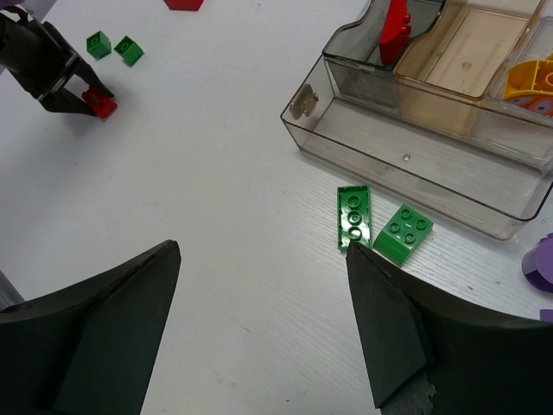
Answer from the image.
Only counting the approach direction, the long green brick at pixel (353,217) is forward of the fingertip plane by 12.7 centimeters.
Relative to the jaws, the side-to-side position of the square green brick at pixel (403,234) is 11.9 centimeters to the right.
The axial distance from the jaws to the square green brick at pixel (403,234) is 9.5 centimeters.
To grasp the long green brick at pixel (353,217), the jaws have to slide right.
